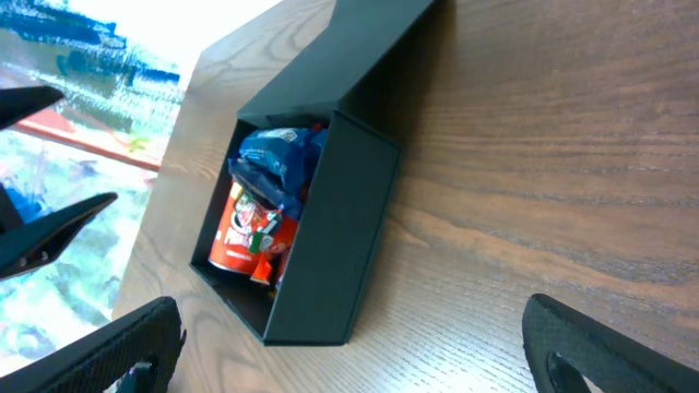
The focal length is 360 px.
### Would the blue snack packet at column 282, row 149 survive a crop that discards everything to the left of the gripper?
no

### If pixel rows were numbered from the bottom of the photo upward, which of the lid at column 369, row 23 or the blue snack packet at column 282, row 149 would sit on a higher-numbered row?
the lid

